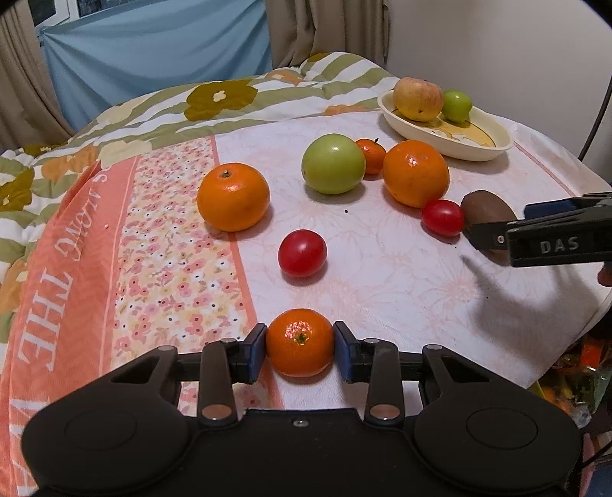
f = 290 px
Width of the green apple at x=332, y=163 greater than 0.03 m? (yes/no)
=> Yes
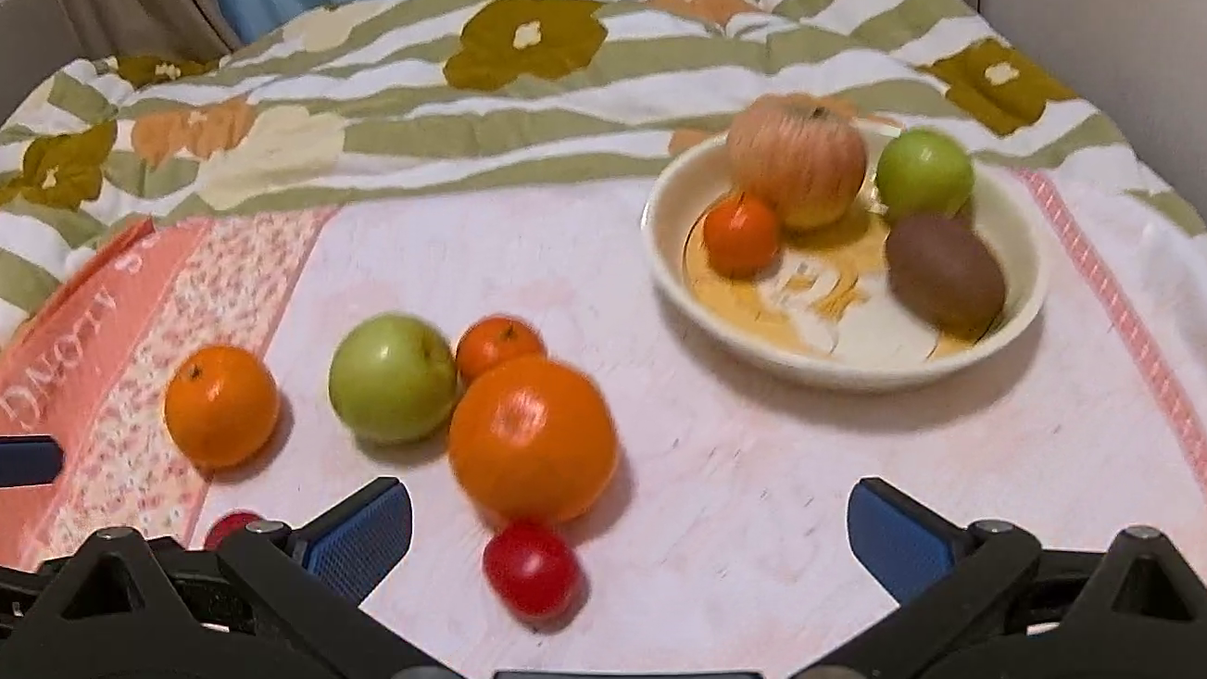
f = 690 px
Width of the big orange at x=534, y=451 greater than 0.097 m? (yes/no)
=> No
